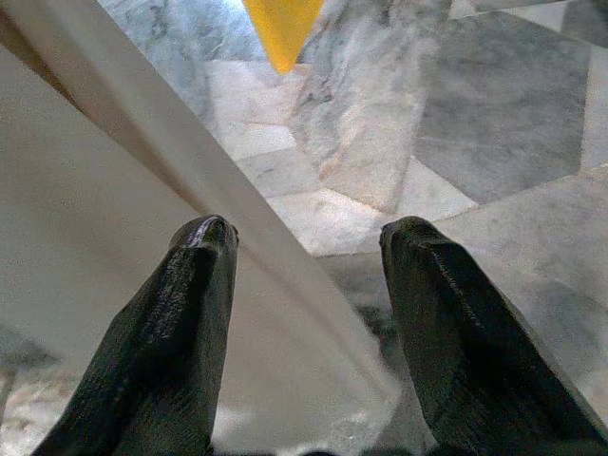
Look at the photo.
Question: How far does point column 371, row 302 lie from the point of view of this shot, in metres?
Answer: approximately 0.69 m

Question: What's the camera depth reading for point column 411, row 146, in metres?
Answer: approximately 0.81 m

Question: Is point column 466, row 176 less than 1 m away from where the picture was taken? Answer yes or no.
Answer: yes

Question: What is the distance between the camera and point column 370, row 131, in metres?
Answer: approximately 0.86 m

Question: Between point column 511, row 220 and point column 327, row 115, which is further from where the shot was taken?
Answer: point column 327, row 115

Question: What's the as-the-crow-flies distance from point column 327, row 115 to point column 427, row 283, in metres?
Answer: approximately 0.88 m

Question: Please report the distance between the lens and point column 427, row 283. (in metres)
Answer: approximately 0.07 m

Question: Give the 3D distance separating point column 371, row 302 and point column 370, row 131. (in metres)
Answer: approximately 0.38 m

